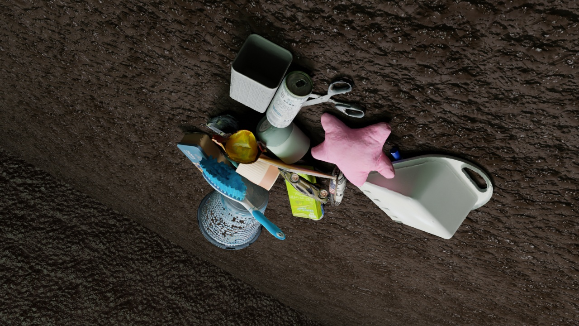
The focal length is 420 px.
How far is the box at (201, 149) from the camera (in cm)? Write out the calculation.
Edges: (177, 144), (232, 165)
Actual size ~ 17.6 cm
Size in the image = sqrt((232 - 177)**2 + (165 - 144)**2) = 59 px
Depth = focal length * actual size / size in the image = 420 * 17.6 / 59 = 125.3 cm
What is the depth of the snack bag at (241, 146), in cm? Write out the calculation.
Edges: (212, 135), (264, 151)
Actual size ~ 12.9 cm
Size in the image = sqrt((264 - 212)**2 + (151 - 135)**2) = 54 px
Depth = focal length * actual size / size in the image = 420 * 12.9 / 54 = 100.3 cm
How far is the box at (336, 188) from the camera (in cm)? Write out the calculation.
Edges: (337, 167), (332, 205)
Actual size ~ 9.8 cm
Size in the image = sqrt((337 - 332)**2 + (205 - 167)**2) = 38 px
Depth = focal length * actual size / size in the image = 420 * 9.8 / 38 = 108.3 cm
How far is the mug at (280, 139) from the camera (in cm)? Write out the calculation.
Edges: (261, 118), (304, 155)
Actual size ~ 13.0 cm
Size in the image = sqrt((304 - 261)**2 + (155 - 118)**2) = 57 px
Depth = focal length * actual size / size in the image = 420 * 13.0 / 57 = 95.8 cm
